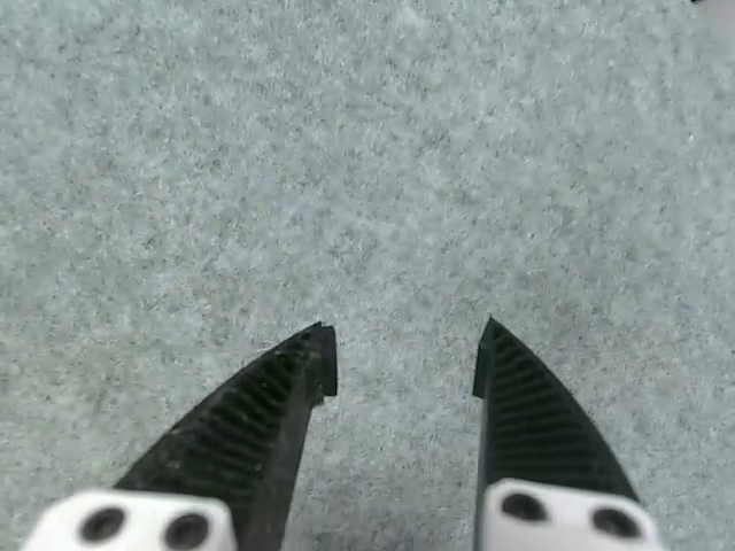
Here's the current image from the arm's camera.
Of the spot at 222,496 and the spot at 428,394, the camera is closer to the spot at 222,496.
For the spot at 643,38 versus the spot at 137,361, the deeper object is the spot at 643,38.
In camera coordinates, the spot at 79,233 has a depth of 8 in.
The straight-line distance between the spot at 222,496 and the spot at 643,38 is 12 in.
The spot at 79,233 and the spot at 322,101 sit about 5 in from each other.
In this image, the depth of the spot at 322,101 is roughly 9 in.
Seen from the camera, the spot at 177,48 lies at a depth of 9 in.
